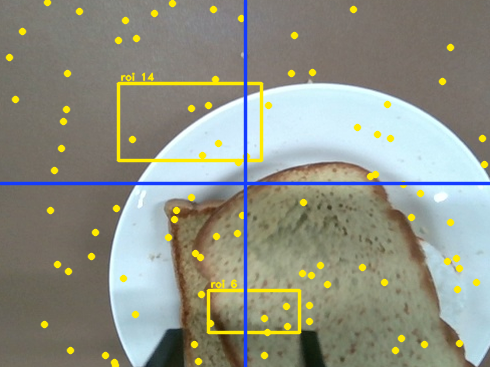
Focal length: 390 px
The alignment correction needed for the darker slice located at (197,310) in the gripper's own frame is 26 millimetres left and 4 millimetres up.
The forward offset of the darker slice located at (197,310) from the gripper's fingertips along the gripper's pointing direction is 38 millimetres.
